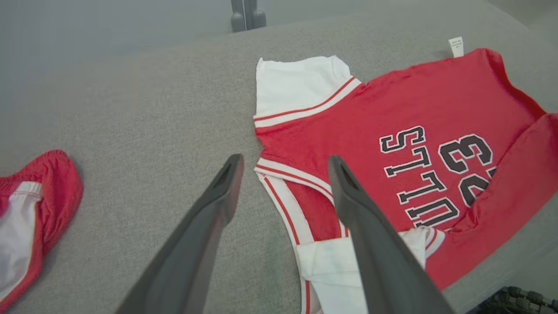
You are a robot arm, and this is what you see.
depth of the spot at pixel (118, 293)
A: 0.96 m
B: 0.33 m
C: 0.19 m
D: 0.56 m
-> C
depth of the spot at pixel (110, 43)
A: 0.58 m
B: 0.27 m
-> A
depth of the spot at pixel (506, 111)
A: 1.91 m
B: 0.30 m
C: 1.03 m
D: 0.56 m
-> B
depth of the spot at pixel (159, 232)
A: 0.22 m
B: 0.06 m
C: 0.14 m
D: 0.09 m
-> A
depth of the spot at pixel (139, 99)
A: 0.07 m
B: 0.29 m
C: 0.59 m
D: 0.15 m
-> B
